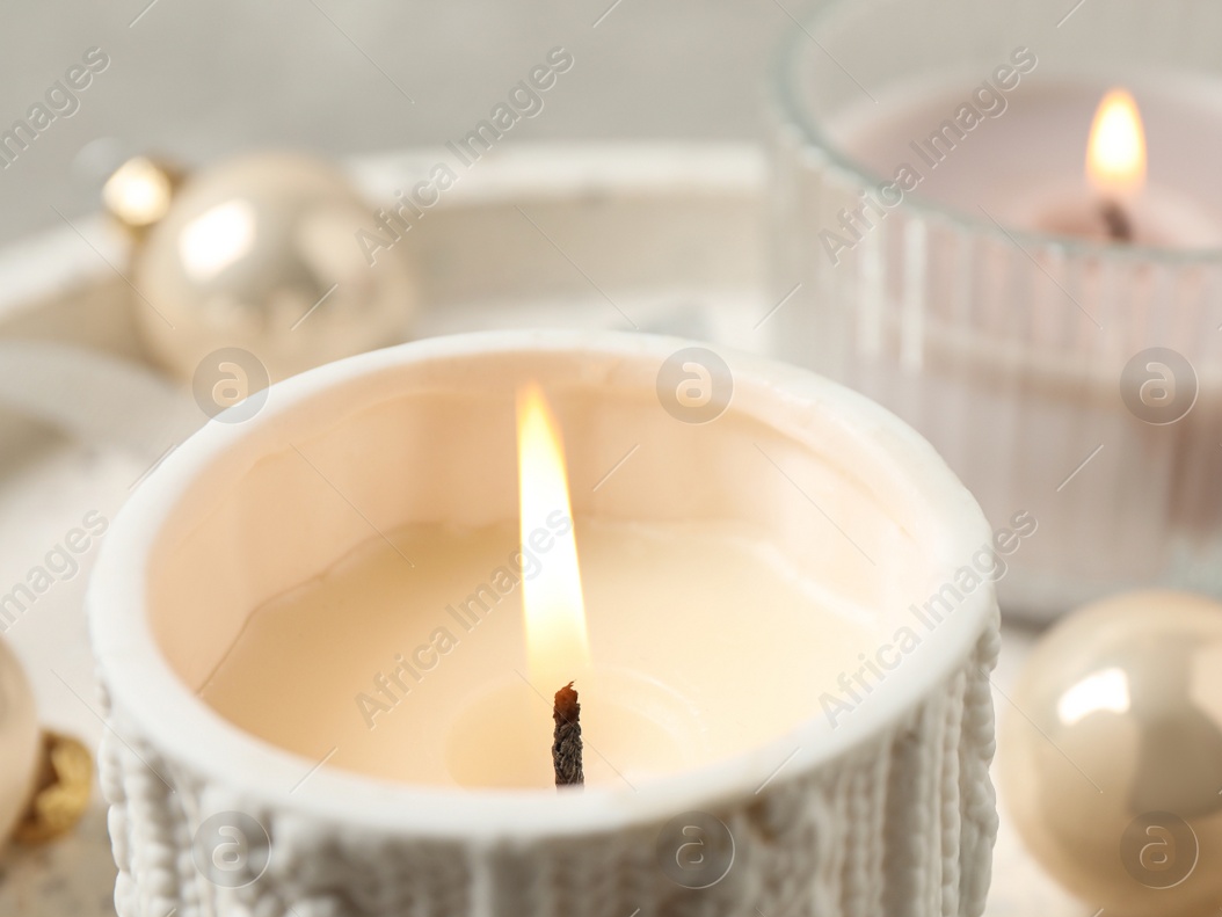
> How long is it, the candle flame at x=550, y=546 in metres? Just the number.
0.026
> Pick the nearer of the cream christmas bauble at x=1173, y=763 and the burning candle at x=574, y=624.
burning candle
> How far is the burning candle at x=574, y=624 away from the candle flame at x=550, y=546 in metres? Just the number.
0.007
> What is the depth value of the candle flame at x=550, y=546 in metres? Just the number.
0.235
